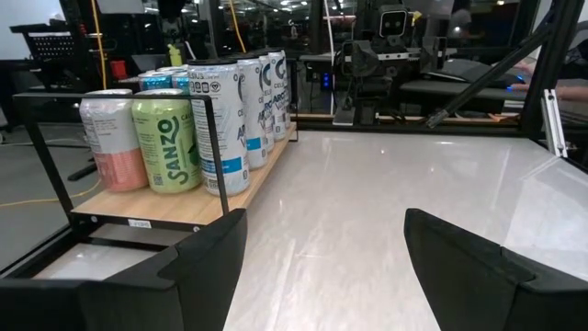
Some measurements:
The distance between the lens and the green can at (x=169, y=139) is 34.4cm.
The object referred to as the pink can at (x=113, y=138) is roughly 11.4cm long.
